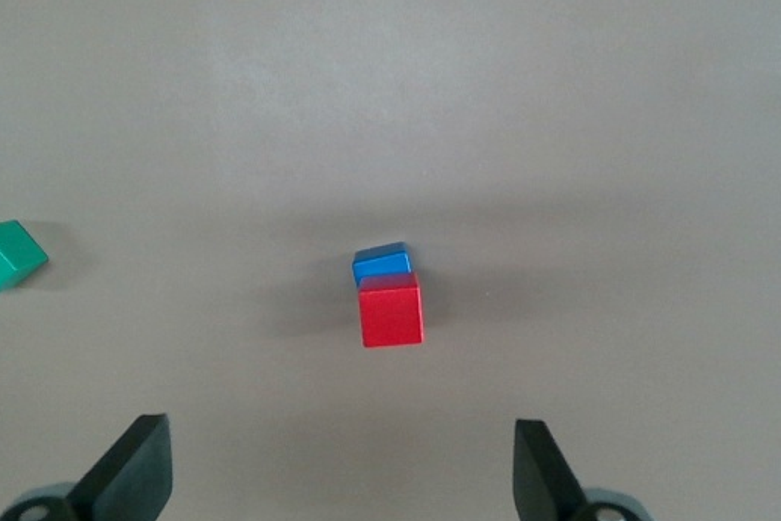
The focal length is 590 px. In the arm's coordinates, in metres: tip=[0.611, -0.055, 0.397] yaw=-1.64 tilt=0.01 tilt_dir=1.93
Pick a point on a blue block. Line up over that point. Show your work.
Blue block: pixel (382, 263)
Where the gripper would land: (375, 230)
Error right in the picture: about 0.008 m
Error up in the picture: about -0.024 m
Picture right, in the arm's axes = (cos(yaw), sin(yaw)) = (cos(-1.64), sin(-1.64)) = (-0.069, -0.998)
Picture up, in the arm's axes = (-sin(yaw), cos(yaw)) = (0.998, -0.069)
Move = error right * picture right + error up * picture up = 0.008 * (-0.069, -0.998) + (-0.024) * (0.998, -0.069) = (-0.025, -0.006) m
New position = tip + move = (0.611, -0.055) + (-0.025, -0.006) = (0.586, -0.061) m
Length of the move = sqrt((-0.025)^2 + (-0.006)^2) = 0.026 m
Lined up to begin with (within 0.02 m)? 0.026 >= 0.02, so no
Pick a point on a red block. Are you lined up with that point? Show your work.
Red block: pixel (388, 311)
Where the gripper would land: (375, 230)
Error right in the picture: about 0.013 m
Error up in the picture: about -0.052 m
Picture right, in the arm's axes = (cos(yaw), sin(yaw)) = (cos(-1.64), sin(-1.64)) = (-0.069, -0.998)
Picture up, in the arm's axes = (-sin(yaw), cos(yaw)) = (0.998, -0.069)
Move = error right * picture right + error up * picture up = 0.013 * (-0.069, -0.998) + (-0.052) * (0.998, -0.069) = (-0.053, -0.009) m
New position = tip + move = (0.611, -0.055) + (-0.053, -0.009) = (0.558, -0.064) m
Length of the move = sqrt((-0.053)^2 + (-0.009)^2) = 0.054 m
Lined up (within 0.02 m)? 0.054 >= 0.02, so no
